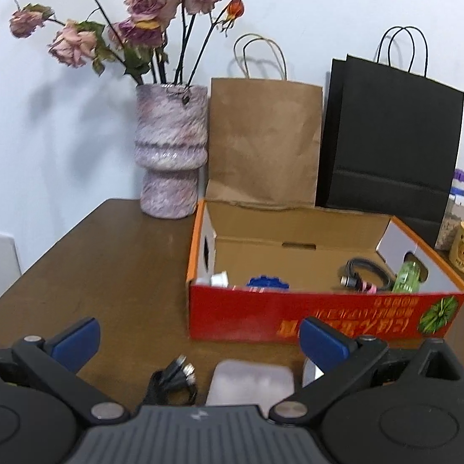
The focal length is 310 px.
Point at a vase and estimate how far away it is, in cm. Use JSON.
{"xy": [170, 141], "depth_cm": 49.3}
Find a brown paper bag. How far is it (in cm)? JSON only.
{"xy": [264, 123], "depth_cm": 51.9}
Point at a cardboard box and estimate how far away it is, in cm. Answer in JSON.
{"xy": [306, 247], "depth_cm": 49.7}
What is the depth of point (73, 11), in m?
0.508
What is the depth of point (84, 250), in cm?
45.5
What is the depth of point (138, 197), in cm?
68.8
